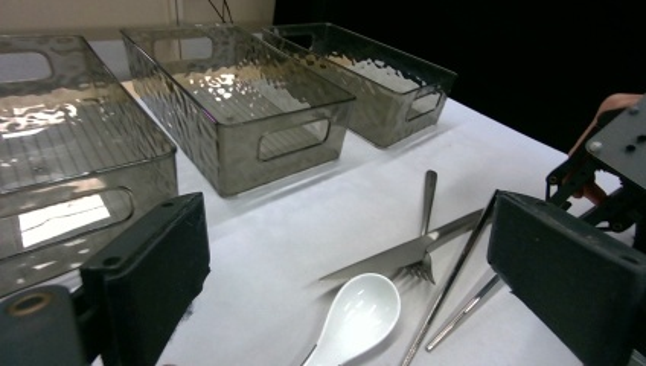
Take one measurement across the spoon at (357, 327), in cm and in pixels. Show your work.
Actual size ≈ 4.0 cm
Edges: (328, 313), (381, 340)
Apparent size = √((381 - 328)² + (340 - 313)²) = 59 px
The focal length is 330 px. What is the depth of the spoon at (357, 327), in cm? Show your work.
Distance = focal length · actual size / apparent size = 330 · 4.0 / 59 = 22.4 cm
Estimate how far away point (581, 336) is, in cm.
6.9
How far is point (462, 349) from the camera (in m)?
0.228
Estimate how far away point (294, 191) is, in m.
0.330
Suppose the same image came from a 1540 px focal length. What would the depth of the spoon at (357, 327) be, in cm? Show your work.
Distance = focal length · actual size / apparent size = 1540 · 4.0 / 59 = 104.4 cm
